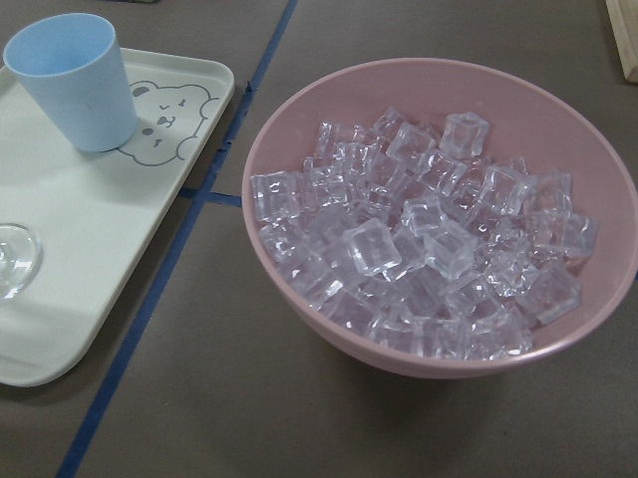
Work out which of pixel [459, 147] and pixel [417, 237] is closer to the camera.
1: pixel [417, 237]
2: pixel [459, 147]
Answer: 1
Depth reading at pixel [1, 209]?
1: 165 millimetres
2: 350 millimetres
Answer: 2
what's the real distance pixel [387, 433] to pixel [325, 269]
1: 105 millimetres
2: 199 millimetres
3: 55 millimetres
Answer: 1
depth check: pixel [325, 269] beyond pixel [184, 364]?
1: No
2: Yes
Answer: 1
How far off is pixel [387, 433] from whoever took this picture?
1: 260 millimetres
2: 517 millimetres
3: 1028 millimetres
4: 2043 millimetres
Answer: 1
